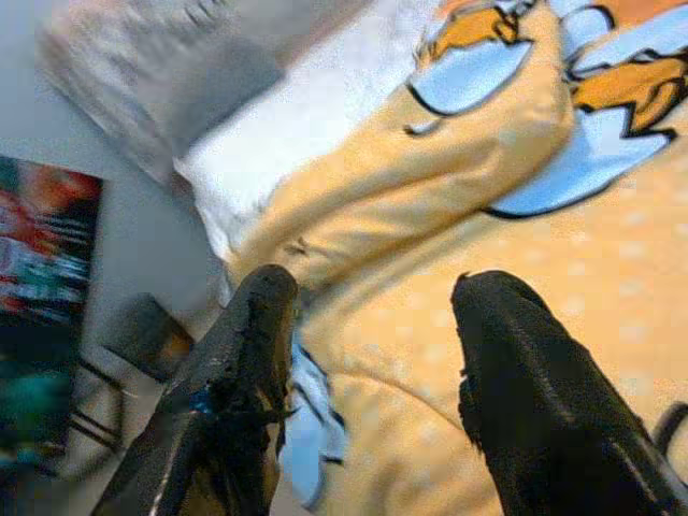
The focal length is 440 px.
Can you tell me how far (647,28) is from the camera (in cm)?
33.8

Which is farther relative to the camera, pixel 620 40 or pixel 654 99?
pixel 620 40

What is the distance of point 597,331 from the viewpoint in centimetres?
19.6

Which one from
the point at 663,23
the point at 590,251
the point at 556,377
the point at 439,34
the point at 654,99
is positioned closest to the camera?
the point at 556,377

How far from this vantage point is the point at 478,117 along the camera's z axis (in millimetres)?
301

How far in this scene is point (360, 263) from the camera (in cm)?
33.8

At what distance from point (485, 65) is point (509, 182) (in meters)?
0.171

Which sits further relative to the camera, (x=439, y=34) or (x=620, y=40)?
(x=439, y=34)

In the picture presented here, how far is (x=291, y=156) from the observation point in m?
0.771

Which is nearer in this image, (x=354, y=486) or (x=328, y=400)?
(x=354, y=486)

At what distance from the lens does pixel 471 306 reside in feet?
0.298

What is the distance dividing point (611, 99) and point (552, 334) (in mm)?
298

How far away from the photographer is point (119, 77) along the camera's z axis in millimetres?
1235

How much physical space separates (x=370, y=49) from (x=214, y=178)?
1.482ft

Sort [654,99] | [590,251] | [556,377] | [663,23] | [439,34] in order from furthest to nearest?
[439,34]
[663,23]
[654,99]
[590,251]
[556,377]

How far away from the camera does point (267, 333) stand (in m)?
0.077

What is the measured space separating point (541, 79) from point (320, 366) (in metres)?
0.283

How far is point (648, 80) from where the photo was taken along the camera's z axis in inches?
11.46

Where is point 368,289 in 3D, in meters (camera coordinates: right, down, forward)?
(0.018, 0.028, 0.322)

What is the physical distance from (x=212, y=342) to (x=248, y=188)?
2.514ft

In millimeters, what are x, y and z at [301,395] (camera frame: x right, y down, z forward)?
(-34, 114, 347)

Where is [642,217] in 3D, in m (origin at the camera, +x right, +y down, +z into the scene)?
(0.153, -0.018, 0.222)

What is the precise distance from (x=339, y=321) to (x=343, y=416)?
0.230 ft
